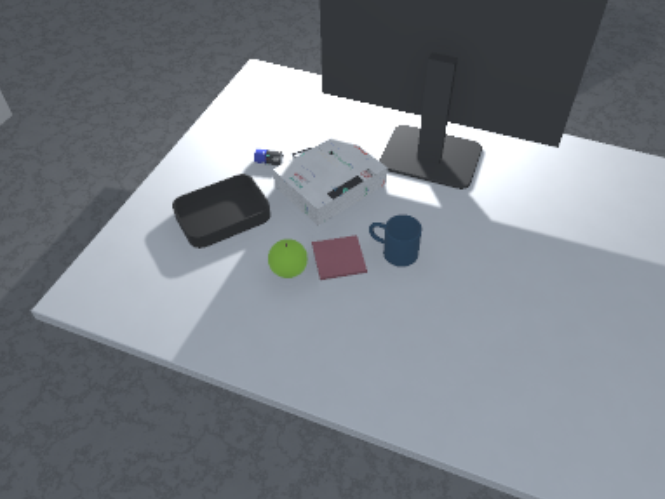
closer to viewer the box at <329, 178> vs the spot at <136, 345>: the spot at <136, 345>
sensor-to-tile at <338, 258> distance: 4.2 feet
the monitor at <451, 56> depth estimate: 4.1 feet
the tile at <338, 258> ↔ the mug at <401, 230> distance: 0.5 feet
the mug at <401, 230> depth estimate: 4.2 feet
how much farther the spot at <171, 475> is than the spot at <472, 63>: 1.2 feet
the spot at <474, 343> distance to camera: 3.8 feet
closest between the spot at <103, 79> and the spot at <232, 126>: the spot at <232, 126>
